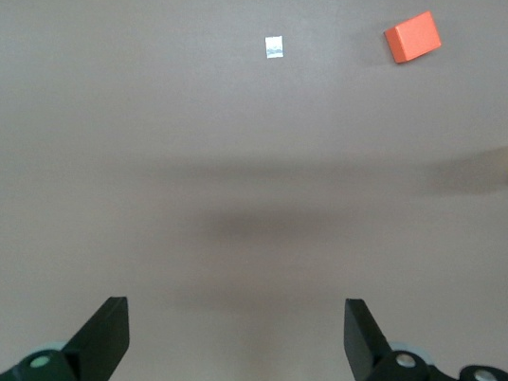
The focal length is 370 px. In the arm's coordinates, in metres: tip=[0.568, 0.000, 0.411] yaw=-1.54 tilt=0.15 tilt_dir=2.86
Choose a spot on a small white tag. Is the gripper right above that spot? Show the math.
Small white tag: pixel (273, 43)
Where the gripper would land: (266, 146)
Error right in the picture ≈ 0.013 m
Error up in the picture ≈ 0.154 m
Picture right, in the arm's axes = (cos(yaw), sin(yaw)) = (cos(-1.54), sin(-1.54)) = (0.031, -1.000)
Picture up, in the arm's axes = (-sin(yaw), cos(yaw)) = (1.000, 0.031)
Move = error right * picture right + error up * picture up = 0.013 * (0.031, -1.000) + 0.154 * (1.000, 0.031) = (0.154, -0.008) m
Target = tip + move = (0.568, 0.000) + (0.154, -0.008) = (0.722, -0.008) m
Length of the move = sqrt(0.154^2 + (-0.008)^2) = 0.154 m
Lined up (within 0.02 m)? 0.154 >= 0.02, so no
